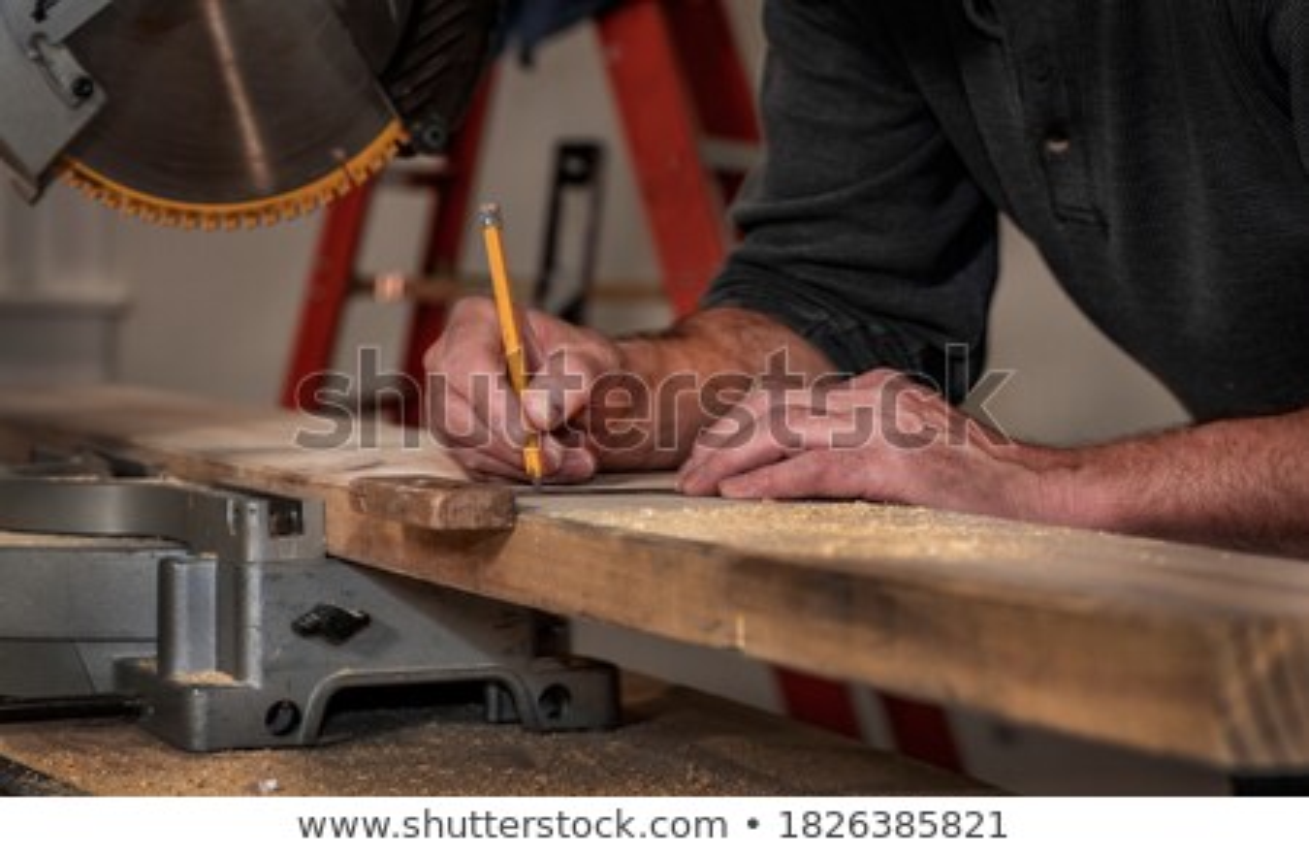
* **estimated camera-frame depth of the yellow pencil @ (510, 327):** 75.4 inches.
